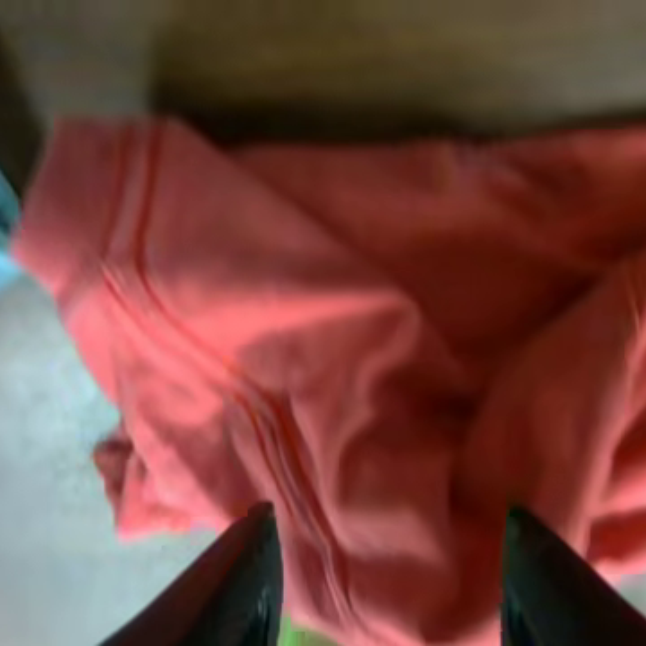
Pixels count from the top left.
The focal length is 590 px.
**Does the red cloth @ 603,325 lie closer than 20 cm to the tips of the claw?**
yes

